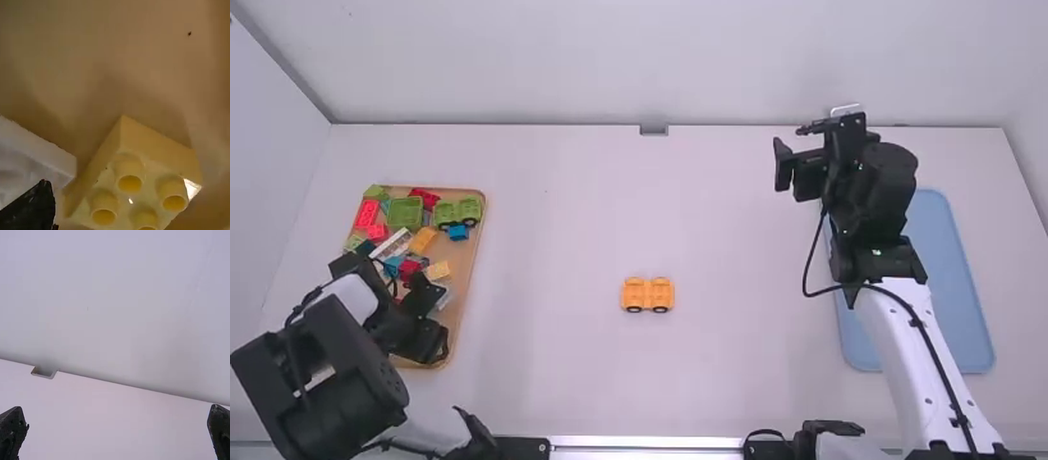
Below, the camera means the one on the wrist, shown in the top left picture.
by how far is the small yellow block at column 150, row 184 above or below the gripper axis in the wrist cam image
[cm]
=> 0.5 cm up.
